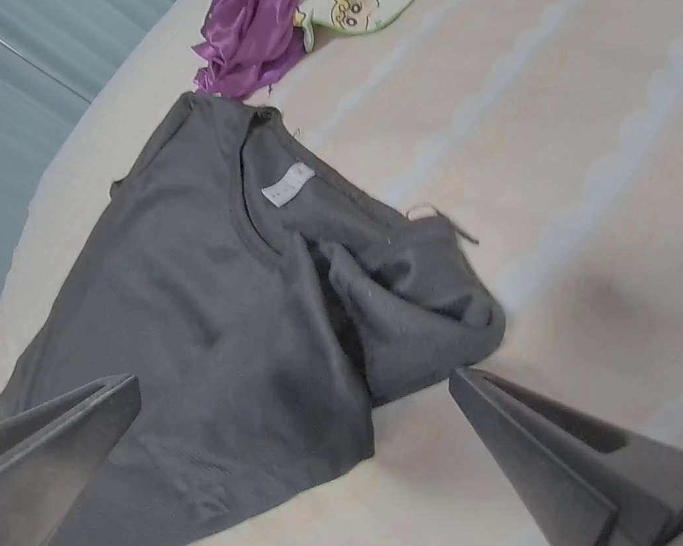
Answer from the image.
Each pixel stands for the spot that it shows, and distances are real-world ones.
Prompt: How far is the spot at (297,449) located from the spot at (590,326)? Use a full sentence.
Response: Between the spot at (297,449) and the spot at (590,326), the distance is 4.7 in.

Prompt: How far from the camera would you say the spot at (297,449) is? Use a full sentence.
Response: The depth of the spot at (297,449) is 5.4 in.

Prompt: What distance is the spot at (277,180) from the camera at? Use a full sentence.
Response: The distance from the camera to the spot at (277,180) is 8.3 in.

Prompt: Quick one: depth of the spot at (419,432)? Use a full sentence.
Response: The range from the camera to the spot at (419,432) is 5.0 in.

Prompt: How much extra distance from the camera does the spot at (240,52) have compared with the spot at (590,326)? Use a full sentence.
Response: Relative to the spot at (590,326), the spot at (240,52) is further back by 5.2 in.

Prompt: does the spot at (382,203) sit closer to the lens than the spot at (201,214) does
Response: yes

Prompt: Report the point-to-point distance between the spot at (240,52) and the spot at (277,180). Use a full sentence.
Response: The 3D distance between the spot at (240,52) and the spot at (277,180) comes to 5.3 in.

